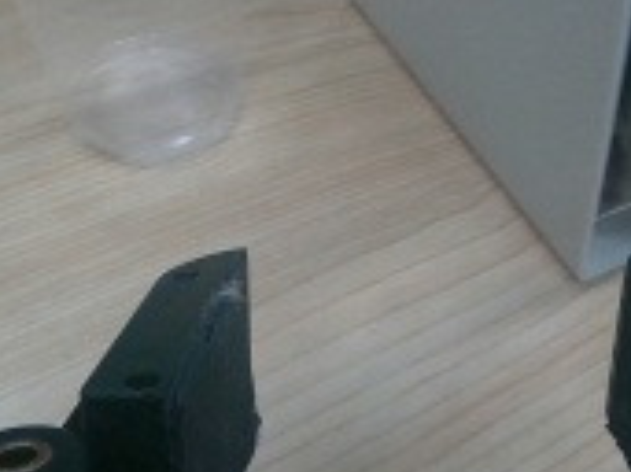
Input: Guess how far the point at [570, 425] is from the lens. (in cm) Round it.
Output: 18 cm, roughly.
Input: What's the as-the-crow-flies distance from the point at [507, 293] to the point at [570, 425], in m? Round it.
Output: Somewhere around 0.04 m.
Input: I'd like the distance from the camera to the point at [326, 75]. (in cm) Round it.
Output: Looks like 24 cm.
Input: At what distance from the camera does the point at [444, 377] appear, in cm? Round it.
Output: Maybe 18 cm.
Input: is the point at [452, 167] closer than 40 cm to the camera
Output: Yes.
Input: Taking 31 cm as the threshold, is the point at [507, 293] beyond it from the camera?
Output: No.
